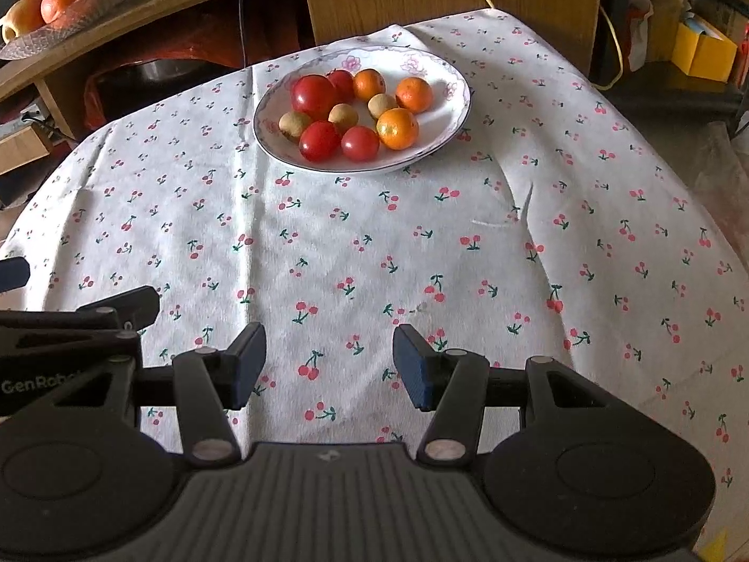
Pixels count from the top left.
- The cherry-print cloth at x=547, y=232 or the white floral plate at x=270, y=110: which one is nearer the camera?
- the cherry-print cloth
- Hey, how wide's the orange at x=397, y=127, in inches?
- approximately 1.2in
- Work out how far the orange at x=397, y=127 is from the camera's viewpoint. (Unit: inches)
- approximately 11.0in
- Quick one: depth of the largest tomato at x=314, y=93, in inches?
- approximately 12.4in
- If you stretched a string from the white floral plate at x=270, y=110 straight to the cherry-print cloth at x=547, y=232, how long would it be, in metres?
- approximately 0.246m
